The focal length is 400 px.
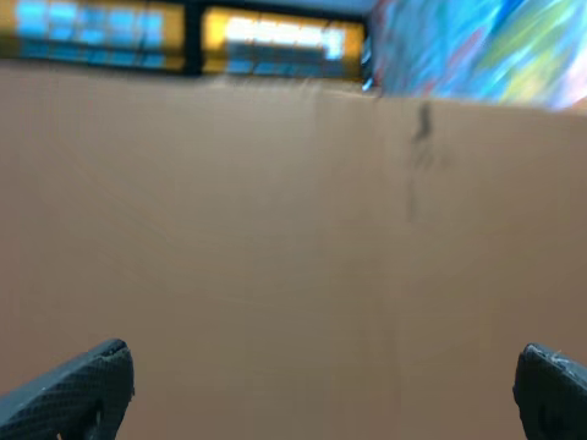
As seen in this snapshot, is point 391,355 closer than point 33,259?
No

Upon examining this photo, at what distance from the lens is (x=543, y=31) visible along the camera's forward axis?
133.9 cm

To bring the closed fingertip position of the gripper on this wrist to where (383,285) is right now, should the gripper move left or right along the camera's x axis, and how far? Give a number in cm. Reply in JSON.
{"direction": "right", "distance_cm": 15.7}

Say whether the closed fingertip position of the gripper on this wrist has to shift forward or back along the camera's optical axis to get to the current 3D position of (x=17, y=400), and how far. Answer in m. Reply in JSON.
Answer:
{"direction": "back", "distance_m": 0.027}

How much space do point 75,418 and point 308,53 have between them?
3.163 meters

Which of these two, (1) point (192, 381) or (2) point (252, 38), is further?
(2) point (252, 38)

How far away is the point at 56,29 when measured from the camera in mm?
2615

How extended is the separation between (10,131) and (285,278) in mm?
474

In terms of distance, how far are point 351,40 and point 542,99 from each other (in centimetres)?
201.1

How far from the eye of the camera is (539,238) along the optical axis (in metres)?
0.787

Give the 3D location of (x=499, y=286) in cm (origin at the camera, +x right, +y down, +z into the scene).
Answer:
(41.0, 13.3, 75.6)

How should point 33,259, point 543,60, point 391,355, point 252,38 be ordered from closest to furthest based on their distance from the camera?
point 33,259 → point 391,355 → point 543,60 → point 252,38

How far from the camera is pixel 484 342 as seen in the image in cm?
73.8

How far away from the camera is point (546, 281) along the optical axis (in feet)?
2.554

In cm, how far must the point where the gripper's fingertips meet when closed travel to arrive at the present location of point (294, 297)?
58.9

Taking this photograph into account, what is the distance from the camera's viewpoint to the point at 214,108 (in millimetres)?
684

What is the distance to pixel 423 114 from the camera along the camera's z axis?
0.764 m

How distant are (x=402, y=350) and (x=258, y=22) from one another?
9.146 ft

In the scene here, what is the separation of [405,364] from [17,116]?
750 millimetres

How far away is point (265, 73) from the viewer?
2.898m

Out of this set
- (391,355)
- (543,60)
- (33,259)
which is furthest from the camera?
(543,60)

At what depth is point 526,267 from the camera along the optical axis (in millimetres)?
773

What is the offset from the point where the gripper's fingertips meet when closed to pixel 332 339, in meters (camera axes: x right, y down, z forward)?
(0.061, 0.171, 0.585)

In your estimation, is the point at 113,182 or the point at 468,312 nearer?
the point at 113,182

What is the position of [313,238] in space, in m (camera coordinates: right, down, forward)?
(0.037, 0.033, 0.693)

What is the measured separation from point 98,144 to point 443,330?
0.675 metres

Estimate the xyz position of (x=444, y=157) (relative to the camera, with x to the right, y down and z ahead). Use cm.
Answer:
(29.9, -12.5, 76.4)
